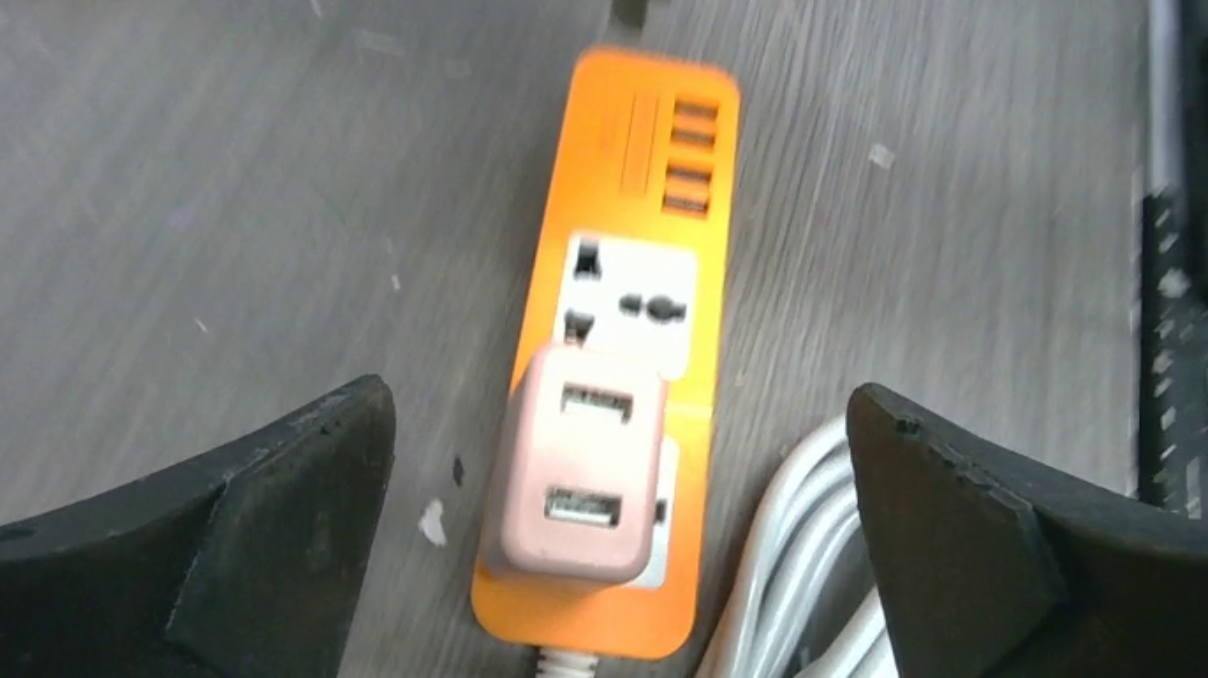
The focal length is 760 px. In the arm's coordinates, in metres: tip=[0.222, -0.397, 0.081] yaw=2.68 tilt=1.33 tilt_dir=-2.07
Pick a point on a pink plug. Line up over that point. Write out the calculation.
Pink plug: at (576, 469)
Going straight down, the gripper lands at: (619, 397)
Gap right in the picture ≈ -0.009 m
Gap up in the picture ≈ -0.018 m
Picture right, in the arm's axes = (cos(yaw), sin(yaw)) = (cos(2.68), sin(2.68)) = (-0.895, 0.445)
Picture up, in the arm's axes = (-sin(yaw), cos(yaw)) = (-0.445, -0.895)
Move = gap right · picture right + gap up · picture up = -0.009 · (-0.895, 0.445) + (-0.018) · (-0.445, -0.895) = (0.016, 0.012) m
Goal = tip + move = (0.222, -0.397) + (0.016, 0.012) = (0.238, -0.385) m
Distance to move = √(0.016² + 0.012²) = 0.02000 m
Lined up to begin with (within 0.02 m)? 0.02000 ≥ 0.02, so no
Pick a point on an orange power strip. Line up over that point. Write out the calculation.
Orange power strip: at (626, 213)
Going straight down, the gripper lands at: (619, 397)
Gap right in the picture ≈ 0.004 m
Gap up in the picture ≈ 0.059 m
Picture right, in the arm's axes = (cos(yaw), sin(yaw)) = (cos(2.68), sin(2.68)) = (-0.895, 0.445)
Picture up, in the arm's axes = (-sin(yaw), cos(yaw)) = (-0.445, -0.895)
Move = gap right · picture right + gap up · picture up = 0.004 · (-0.895, 0.445) + 0.059 · (-0.445, -0.895) = (-0.030, -0.051) m
Goal = tip + move = (0.222, -0.397) + (-0.030, -0.051) = (0.192, -0.448) m
Distance to move = √((-0.030)² + (-0.051)²) = 0.059 m
Lined up to begin with (within 0.02 m)? 0.059 ≥ 0.02, so no
